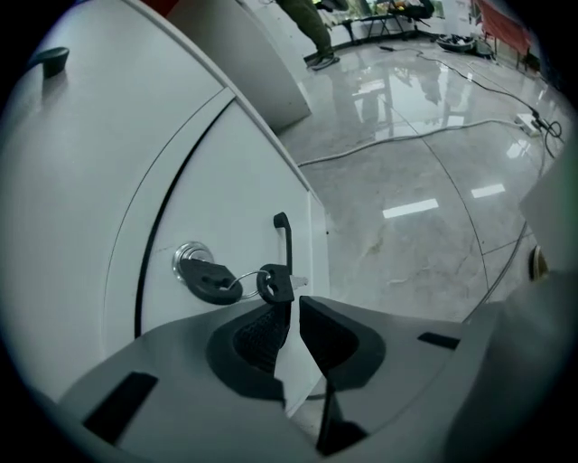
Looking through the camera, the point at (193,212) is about 6.3 centimeters away.
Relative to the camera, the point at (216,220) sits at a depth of 7.5 centimeters.
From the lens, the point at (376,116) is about 32.1 centimeters away.
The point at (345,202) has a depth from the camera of 29.1 centimeters.
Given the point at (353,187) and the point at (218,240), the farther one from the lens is the point at (353,187).
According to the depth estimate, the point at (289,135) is 50.4 centimeters from the camera.
